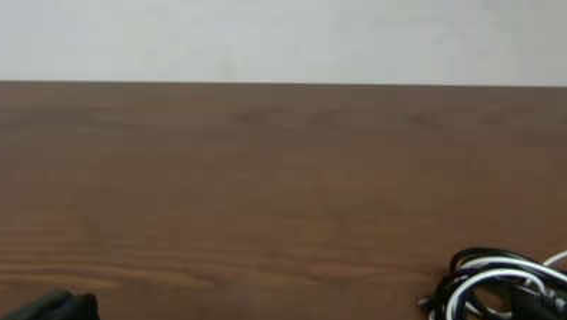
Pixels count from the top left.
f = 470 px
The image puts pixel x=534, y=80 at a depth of 0.610 m.
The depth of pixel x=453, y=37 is 0.578 m.
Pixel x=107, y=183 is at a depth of 0.416 m.
